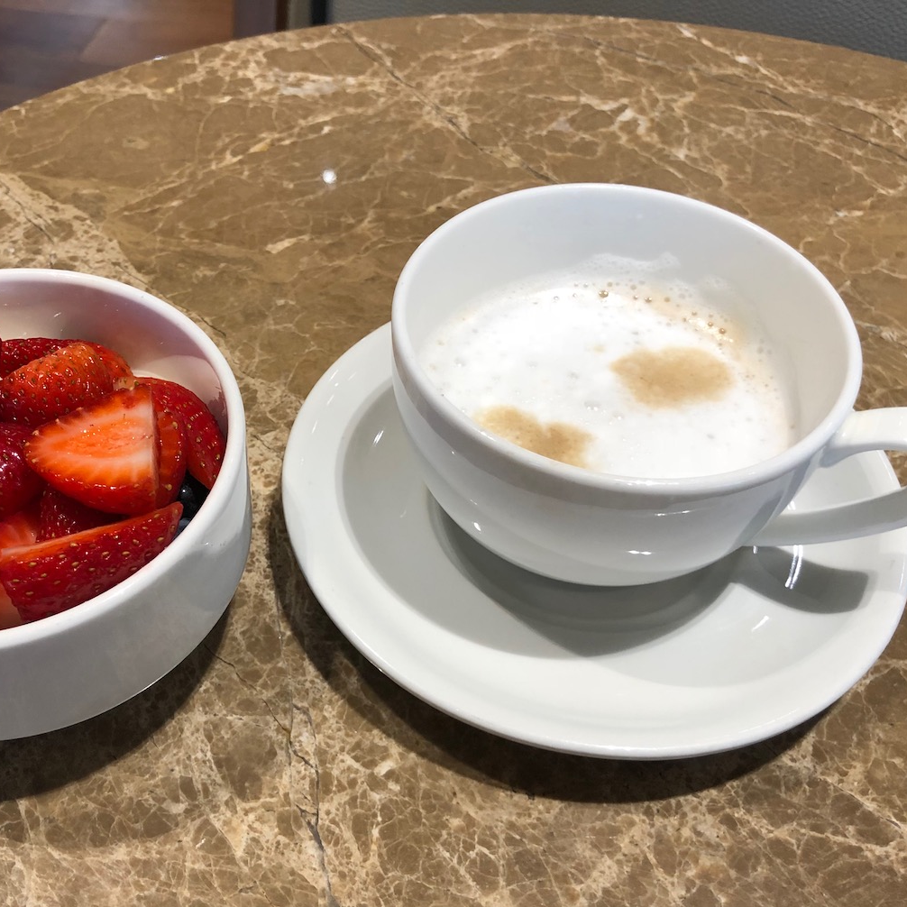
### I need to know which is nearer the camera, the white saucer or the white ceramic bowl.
The white ceramic bowl.

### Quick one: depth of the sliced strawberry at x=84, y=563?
296 mm.

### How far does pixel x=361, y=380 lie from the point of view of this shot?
381 mm.

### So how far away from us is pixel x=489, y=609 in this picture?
341 mm.

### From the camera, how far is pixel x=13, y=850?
312 mm.

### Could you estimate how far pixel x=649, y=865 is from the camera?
310 mm.

